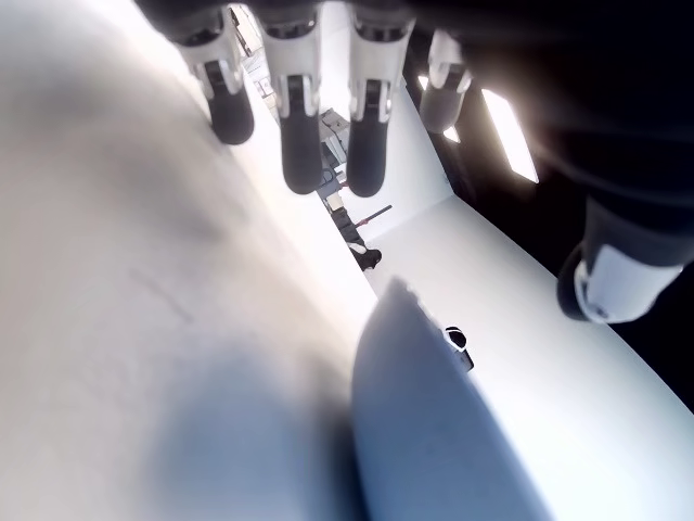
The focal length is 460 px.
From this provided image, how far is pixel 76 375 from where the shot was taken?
0.042 metres

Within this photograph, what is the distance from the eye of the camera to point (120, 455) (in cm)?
4.2

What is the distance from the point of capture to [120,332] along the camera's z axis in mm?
52

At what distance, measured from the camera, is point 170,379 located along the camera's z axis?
0.056 metres

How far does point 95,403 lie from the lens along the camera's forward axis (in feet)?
0.139

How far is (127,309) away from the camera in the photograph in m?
0.055

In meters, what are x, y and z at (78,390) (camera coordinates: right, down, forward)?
(-0.029, 0.013, 0.041)

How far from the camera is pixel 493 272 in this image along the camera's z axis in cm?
400.8

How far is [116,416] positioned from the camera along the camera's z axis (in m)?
0.044

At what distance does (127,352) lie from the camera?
0.051 m
